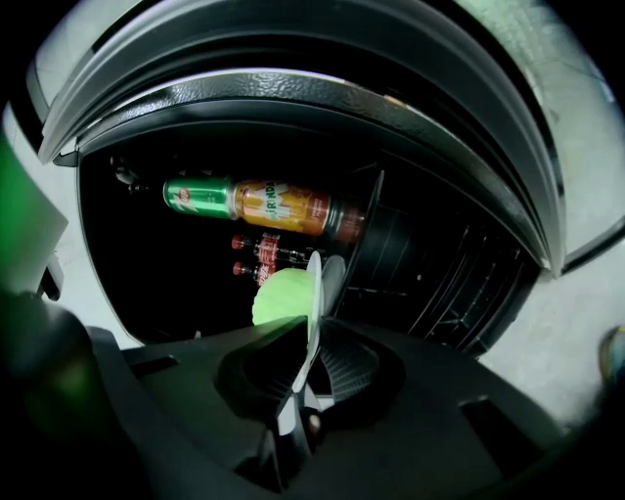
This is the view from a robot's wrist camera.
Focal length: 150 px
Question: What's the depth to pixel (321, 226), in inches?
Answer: 6.1

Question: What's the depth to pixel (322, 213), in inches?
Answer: 5.9

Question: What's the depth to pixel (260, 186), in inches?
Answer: 5.6

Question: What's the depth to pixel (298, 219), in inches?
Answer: 6.0

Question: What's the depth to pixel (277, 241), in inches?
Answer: 9.9

